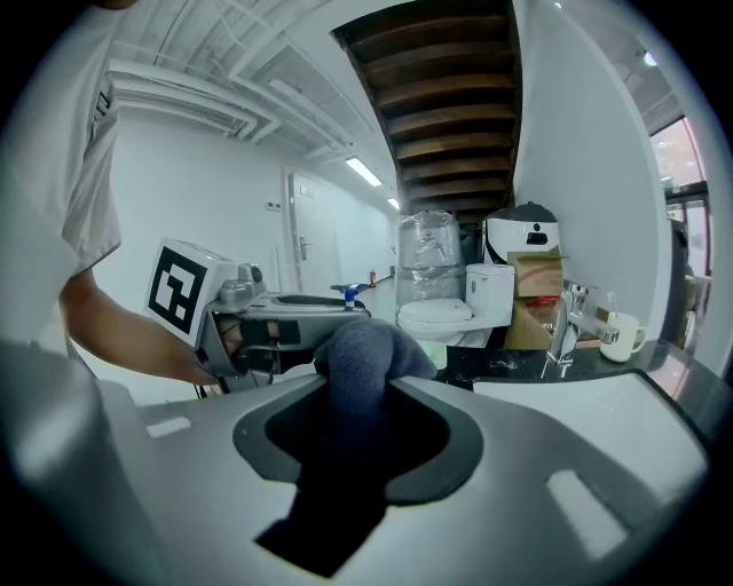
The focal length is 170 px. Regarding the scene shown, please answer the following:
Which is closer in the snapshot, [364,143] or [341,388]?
[341,388]

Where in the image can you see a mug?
(624, 331)

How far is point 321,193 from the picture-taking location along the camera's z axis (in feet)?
8.220

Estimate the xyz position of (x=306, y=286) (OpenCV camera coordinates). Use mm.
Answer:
(-800, -11, 2297)

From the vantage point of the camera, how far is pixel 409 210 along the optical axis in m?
2.096

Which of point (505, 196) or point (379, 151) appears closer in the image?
point (505, 196)

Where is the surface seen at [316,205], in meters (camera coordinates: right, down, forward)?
(-0.729, -1.245, 2.429)

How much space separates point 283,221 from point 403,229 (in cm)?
148.6

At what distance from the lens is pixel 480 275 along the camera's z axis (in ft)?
2.853

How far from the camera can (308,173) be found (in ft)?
7.322

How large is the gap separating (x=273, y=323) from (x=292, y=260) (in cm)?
216.6

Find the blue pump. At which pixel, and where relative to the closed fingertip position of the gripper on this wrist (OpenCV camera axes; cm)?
(351, 295), offset (-0.5, -4.6, 4.8)

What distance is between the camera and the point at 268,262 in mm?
1782

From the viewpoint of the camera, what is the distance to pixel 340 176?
2939mm

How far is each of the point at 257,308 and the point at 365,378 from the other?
9.8cm

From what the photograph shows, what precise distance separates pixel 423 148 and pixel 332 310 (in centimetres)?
195.3

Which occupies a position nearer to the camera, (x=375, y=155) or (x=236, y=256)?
(x=236, y=256)

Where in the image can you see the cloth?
(359, 356)

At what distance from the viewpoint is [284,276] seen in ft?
6.480

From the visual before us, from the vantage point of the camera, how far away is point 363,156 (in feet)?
8.189
